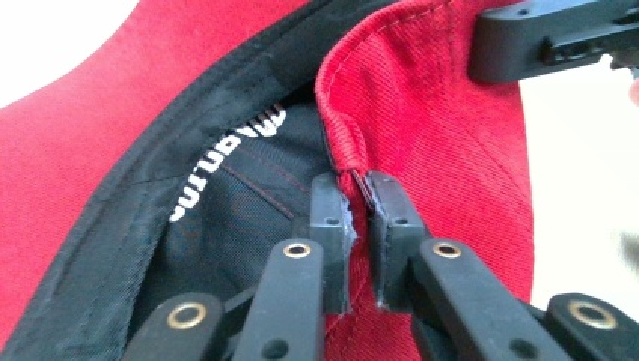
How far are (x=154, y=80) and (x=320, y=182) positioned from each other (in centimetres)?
11.8

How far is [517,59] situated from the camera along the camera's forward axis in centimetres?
9.7

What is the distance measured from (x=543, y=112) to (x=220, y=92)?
0.288m

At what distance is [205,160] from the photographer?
0.143 meters

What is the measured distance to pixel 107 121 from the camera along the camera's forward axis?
162 millimetres

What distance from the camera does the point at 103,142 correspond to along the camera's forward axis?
0.515ft

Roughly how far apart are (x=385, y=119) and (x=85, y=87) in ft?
0.504

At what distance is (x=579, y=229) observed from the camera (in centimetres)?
22.4

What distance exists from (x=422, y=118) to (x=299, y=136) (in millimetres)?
55

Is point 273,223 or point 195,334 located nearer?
point 195,334

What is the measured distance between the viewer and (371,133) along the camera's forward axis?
122mm

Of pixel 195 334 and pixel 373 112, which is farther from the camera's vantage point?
pixel 373 112

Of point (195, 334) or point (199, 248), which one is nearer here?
point (195, 334)

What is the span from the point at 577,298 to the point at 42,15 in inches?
10.73

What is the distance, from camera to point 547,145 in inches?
10.49

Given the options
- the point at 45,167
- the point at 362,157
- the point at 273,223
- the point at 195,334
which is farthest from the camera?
the point at 45,167

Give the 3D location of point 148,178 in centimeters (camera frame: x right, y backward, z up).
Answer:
(-6.7, -12.9, 0.1)

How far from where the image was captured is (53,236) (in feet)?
0.405

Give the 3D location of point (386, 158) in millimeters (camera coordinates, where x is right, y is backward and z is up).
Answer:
(27, -128, 8)

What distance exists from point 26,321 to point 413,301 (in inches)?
4.26

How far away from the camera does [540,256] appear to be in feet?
0.658

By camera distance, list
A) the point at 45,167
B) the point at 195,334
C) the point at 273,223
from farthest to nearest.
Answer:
the point at 45,167 > the point at 273,223 > the point at 195,334

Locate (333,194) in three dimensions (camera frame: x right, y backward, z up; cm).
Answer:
(0.5, -9.4, -0.4)
